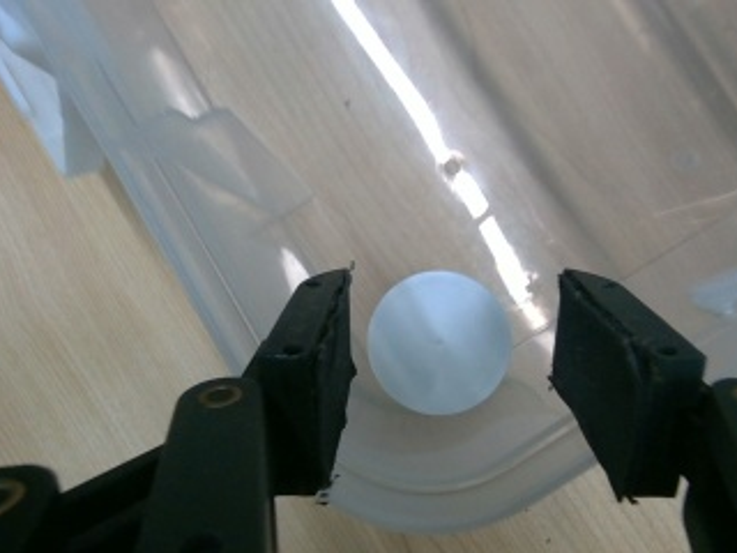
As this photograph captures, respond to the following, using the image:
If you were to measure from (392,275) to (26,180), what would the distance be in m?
0.152

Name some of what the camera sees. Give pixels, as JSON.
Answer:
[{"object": "small white ball", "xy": [438, 342]}]

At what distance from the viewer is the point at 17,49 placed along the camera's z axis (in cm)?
10.8

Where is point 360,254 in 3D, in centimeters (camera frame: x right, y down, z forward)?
(-0.3, -0.8, 19.6)

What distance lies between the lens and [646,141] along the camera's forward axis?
186mm

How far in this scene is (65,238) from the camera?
20.9cm

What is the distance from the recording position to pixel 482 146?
0.193 meters

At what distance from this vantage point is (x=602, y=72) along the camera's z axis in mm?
189

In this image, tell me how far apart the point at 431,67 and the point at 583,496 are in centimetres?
17.6

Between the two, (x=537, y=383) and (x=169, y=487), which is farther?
(x=537, y=383)

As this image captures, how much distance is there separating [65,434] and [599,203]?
0.746 ft

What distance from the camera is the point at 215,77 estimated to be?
0.671 ft

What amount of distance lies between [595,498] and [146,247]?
0.200 meters

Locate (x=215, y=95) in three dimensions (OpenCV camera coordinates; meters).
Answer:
(-0.060, -0.072, 0.204)

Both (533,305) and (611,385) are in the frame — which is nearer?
(611,385)

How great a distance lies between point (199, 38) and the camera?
0.676 ft

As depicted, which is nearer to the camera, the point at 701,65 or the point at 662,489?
the point at 662,489

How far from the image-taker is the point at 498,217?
19.1 centimetres
